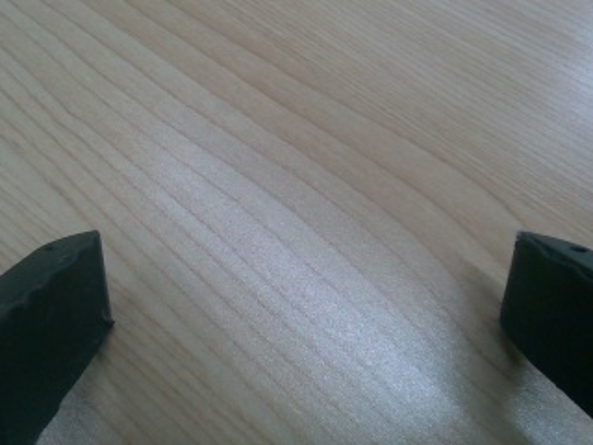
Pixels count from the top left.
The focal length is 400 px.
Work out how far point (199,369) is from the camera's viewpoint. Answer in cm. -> 9.2 centimetres
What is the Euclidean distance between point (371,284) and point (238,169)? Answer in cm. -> 4.9 centimetres
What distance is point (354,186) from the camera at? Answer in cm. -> 11.5 centimetres
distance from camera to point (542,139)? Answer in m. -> 0.126 metres
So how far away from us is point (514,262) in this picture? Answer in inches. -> 3.3 inches
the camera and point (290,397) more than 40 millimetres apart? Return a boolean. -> True
